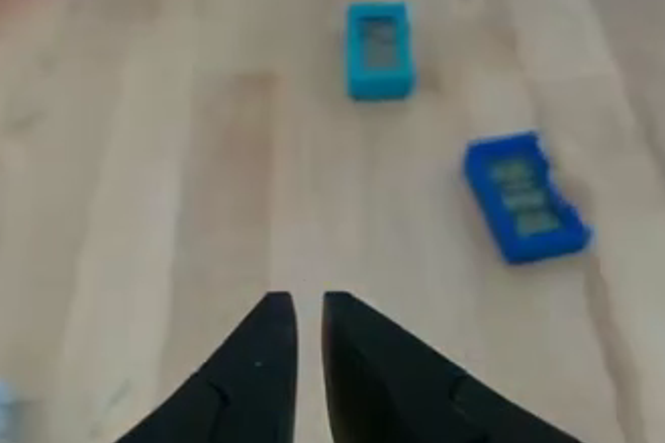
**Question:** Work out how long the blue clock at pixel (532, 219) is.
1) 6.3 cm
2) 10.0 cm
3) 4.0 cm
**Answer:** 1) 6.3 cm

